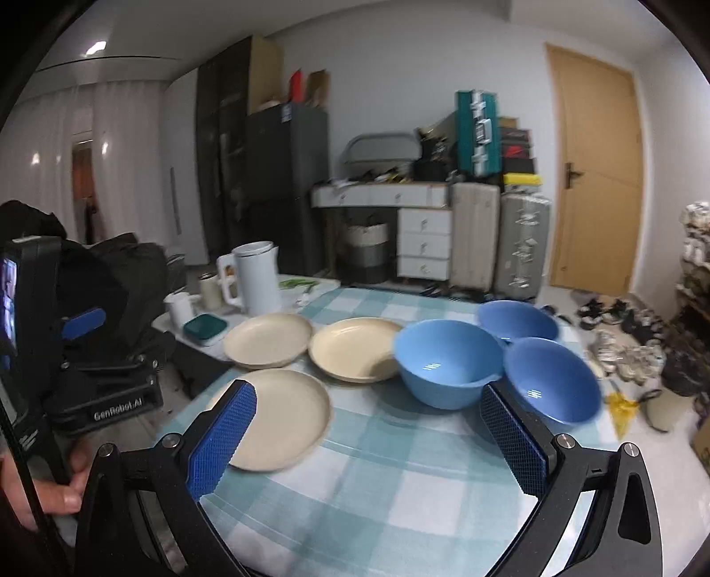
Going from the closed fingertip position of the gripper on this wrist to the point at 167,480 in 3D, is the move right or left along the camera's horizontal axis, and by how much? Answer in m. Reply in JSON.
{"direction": "left", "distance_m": 0.056}

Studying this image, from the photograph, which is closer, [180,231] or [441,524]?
[441,524]

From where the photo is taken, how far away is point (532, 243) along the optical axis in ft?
4.711

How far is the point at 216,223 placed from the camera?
228.5 centimetres

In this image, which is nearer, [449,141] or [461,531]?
[461,531]

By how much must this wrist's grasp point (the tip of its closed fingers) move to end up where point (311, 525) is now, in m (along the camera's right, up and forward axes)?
(-0.061, -0.197, 0.090)

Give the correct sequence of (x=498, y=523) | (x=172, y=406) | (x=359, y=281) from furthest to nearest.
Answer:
1. (x=359, y=281)
2. (x=172, y=406)
3. (x=498, y=523)

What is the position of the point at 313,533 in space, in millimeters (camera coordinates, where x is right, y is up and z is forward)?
(-57, -237, 211)

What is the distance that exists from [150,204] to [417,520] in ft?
11.284

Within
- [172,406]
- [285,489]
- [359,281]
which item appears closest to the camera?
[285,489]

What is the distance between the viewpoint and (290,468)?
0.946 ft

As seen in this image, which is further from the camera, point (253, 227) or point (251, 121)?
point (253, 227)

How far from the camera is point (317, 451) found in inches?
12.40

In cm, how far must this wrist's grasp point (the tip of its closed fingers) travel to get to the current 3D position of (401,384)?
32.0

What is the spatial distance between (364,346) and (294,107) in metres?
1.875

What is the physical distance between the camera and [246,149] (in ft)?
5.863

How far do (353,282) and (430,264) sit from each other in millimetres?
584

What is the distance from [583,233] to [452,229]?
1.216 meters

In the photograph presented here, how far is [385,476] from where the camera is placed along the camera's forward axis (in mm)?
281

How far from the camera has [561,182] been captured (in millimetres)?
1551

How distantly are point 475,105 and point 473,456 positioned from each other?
5.856ft

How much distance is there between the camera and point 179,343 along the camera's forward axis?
72.2 cm

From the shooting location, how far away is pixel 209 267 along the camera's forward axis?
2.514 m

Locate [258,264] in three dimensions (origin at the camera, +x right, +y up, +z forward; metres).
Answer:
(-0.329, 0.131, 0.780)

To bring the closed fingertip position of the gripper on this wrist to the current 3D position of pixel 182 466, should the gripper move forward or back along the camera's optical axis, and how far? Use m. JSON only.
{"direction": "back", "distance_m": 0.072}

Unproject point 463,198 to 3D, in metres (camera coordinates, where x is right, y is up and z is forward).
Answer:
(0.586, 0.665, 1.503)

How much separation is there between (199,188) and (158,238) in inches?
33.41
